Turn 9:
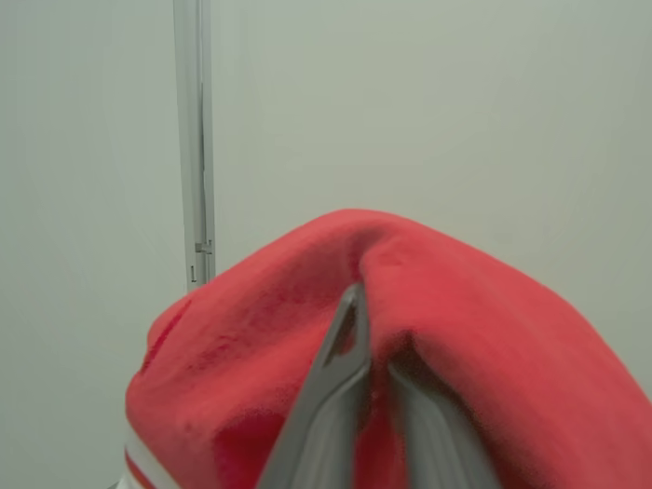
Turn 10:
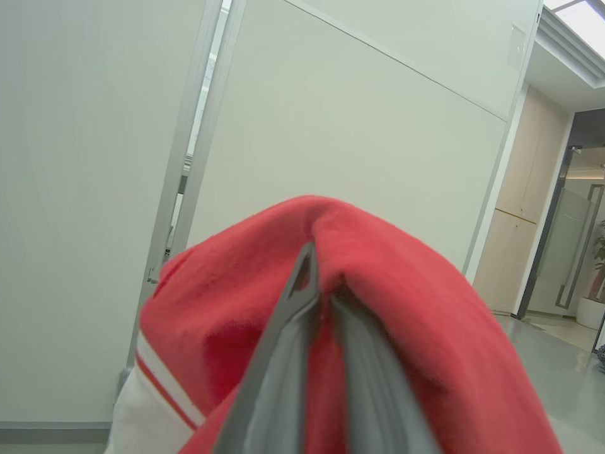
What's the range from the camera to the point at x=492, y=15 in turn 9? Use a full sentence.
The estimated depth of the point at x=492, y=15 in turn 9 from the camera is 75.5 centimeters.
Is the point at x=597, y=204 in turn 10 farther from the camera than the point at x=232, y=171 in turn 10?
yes
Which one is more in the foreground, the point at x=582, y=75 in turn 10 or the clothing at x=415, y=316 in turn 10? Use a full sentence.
Depth-wise, of the point at x=582, y=75 in turn 10 and the clothing at x=415, y=316 in turn 10, the nearer is the clothing at x=415, y=316 in turn 10.
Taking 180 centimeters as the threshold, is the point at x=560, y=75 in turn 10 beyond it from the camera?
yes
